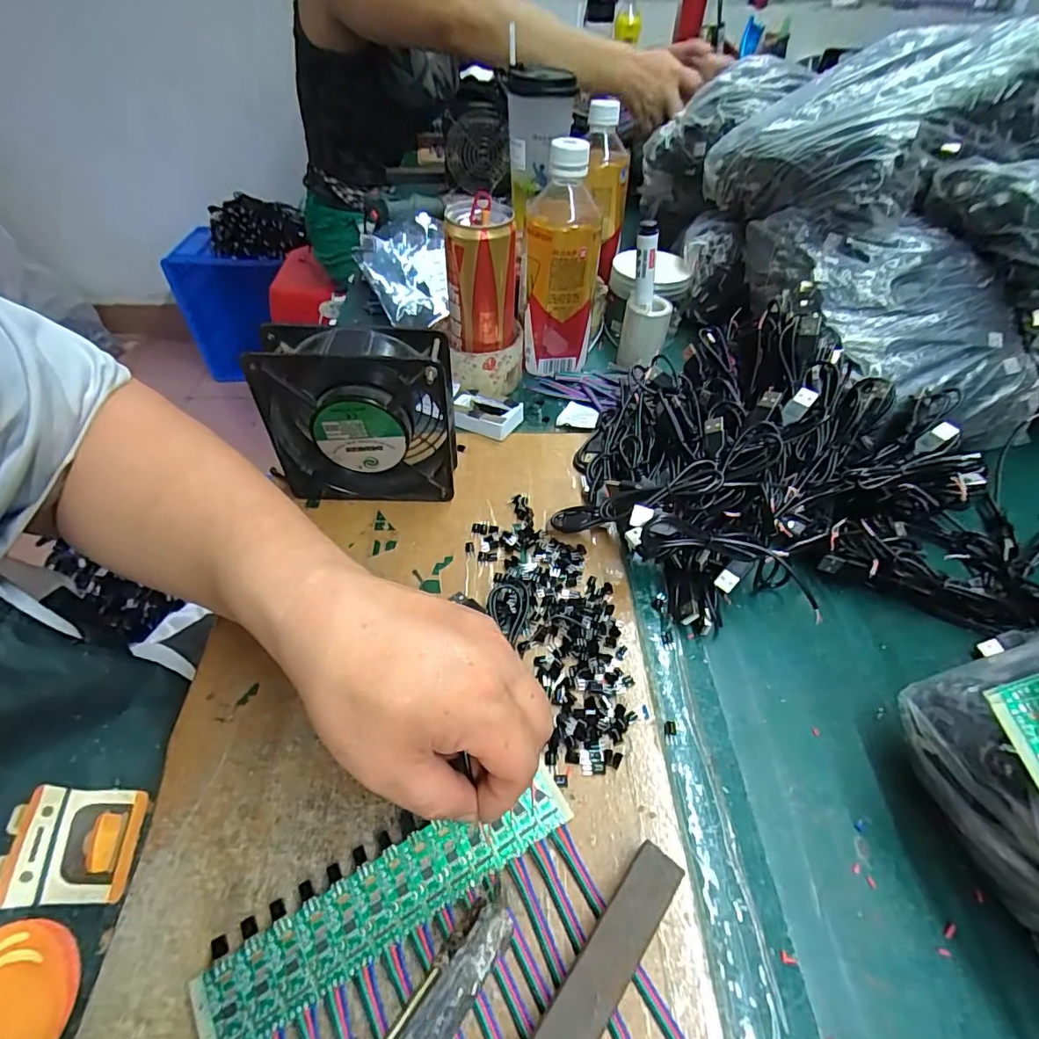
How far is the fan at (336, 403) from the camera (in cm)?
36.1
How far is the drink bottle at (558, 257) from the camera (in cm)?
46.2
